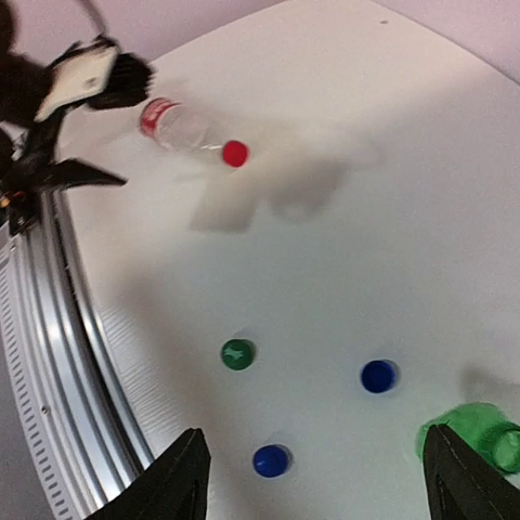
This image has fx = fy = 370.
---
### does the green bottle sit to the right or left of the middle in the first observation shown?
Right

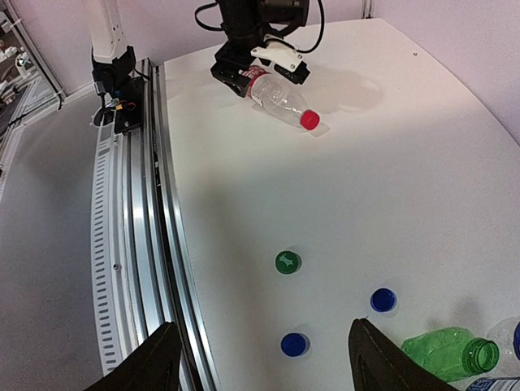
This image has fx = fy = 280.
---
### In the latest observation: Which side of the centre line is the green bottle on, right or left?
Right

